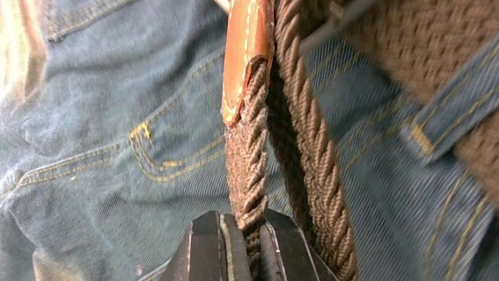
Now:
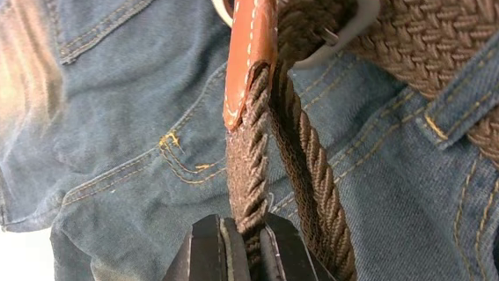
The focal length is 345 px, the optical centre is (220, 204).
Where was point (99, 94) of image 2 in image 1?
[80, 76]
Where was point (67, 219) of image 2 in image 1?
[18, 201]
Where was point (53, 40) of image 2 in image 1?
[44, 15]
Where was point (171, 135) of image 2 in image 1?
[144, 127]
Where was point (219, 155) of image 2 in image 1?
[188, 153]
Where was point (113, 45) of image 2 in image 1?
[103, 28]
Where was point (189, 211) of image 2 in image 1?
[148, 211]
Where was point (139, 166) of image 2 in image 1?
[105, 156]
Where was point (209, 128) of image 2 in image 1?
[183, 123]
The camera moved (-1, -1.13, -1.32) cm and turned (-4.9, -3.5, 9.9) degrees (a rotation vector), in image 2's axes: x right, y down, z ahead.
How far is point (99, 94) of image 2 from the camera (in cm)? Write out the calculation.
Same point in image 1: (80, 76)
Lens distortion: small
Without the rotation = (80, 76) rotated by (4.9, 3.5, -9.9) degrees = (77, 70)
Parallax in y = 70 - 94 = -24 px
Pixels from centre = 70 - 204 = -134 px
Depth = (focal length * move down - pixels from centre * move ahead) / parallax = (345 * (-1.13) - (-134) * (-1.32)) / (-24) = (-389.85 - 176.88) / (-24) = -566.73 / (-24) = 23.6 cm
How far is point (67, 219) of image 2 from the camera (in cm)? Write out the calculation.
Same point in image 1: (18, 201)
Lens distortion: small
Without the rotation = (18, 201) rotated by (4.9, 3.5, -9.9) degrees = (45, 204)
Parallax in x = 45 - 67 = -22 px
Pixels from centre = 45 - 220 = -175 px
Depth = (focal length * move right - pixels from centre * move ahead) / parallax = (345 * (-1) - (-175) * (-1.32)) / (-22) = (-345 - 231) / (-22) = -576 / (-22) = 26.2 cm
